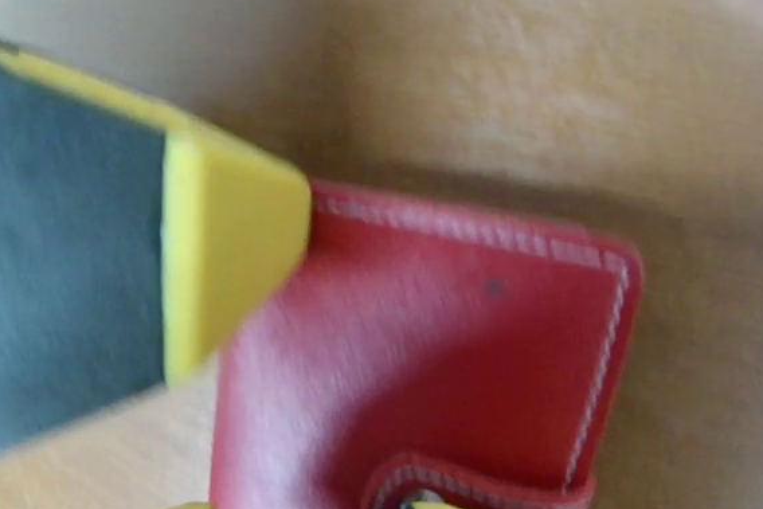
What translation, sideways and vertical only, points the jaws at the red card holder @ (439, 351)? -> 0.016 meters to the right / 0.023 meters up
Please tell me the depth of the red card holder as seen from the camera. -> approx. 0.094 meters
